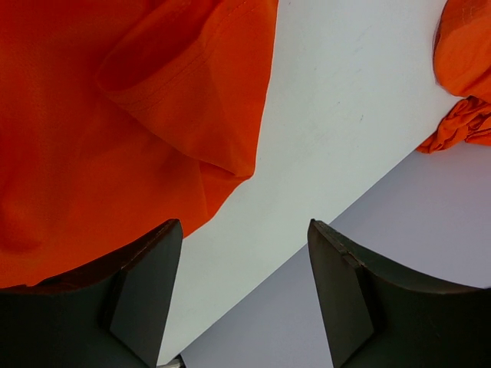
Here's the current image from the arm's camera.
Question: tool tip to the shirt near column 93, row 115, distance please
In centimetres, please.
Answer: 9 cm

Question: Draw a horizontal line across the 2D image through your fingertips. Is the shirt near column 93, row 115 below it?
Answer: no

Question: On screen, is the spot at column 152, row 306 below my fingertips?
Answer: yes

